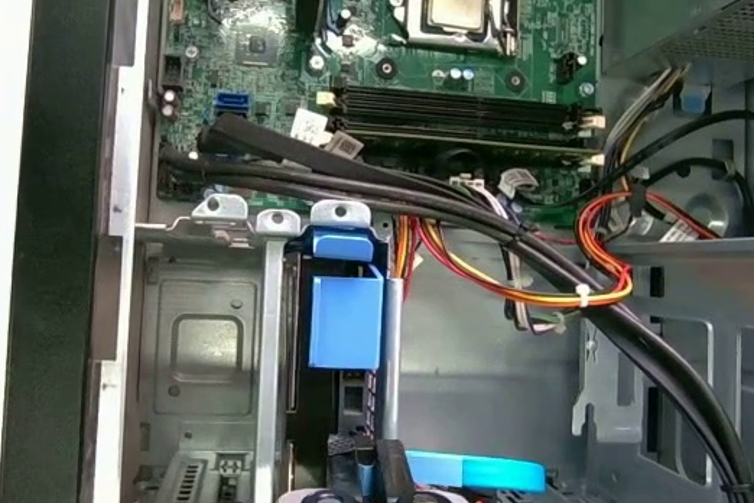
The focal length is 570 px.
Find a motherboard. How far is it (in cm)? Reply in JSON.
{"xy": [418, 18], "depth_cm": 31.2}
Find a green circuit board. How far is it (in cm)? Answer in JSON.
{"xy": [234, 39], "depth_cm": 30.2}
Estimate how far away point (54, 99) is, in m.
0.139
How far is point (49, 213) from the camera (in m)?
0.138
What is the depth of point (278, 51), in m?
0.305
